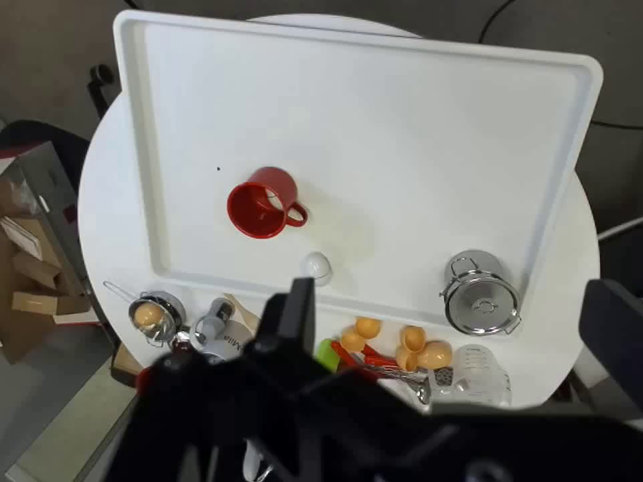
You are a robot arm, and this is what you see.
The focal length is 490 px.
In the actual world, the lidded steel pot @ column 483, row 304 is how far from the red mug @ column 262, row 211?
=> The vector from the lidded steel pot @ column 483, row 304 to the red mug @ column 262, row 211 has a length of 361 millimeters.
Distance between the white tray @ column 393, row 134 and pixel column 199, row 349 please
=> The distance of the white tray @ column 393, row 134 from pixel column 199, row 349 is about 560 millimeters.
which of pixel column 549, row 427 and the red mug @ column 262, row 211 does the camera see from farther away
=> Between pixel column 549, row 427 and the red mug @ column 262, row 211, the one lying at greater depth is the red mug @ column 262, row 211.
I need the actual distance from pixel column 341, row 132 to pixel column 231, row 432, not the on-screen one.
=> As the crow flies, pixel column 341, row 132 to pixel column 231, row 432 is 626 millimeters.
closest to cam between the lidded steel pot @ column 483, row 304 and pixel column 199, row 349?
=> In the depth comparison of the lidded steel pot @ column 483, row 304 and pixel column 199, row 349, the closer one is the lidded steel pot @ column 483, row 304.
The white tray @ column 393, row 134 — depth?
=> The white tray @ column 393, row 134 lies at roughly 689 millimeters from the camera.
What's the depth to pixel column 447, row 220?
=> From the lens, pixel column 447, row 220 is about 731 millimeters away.
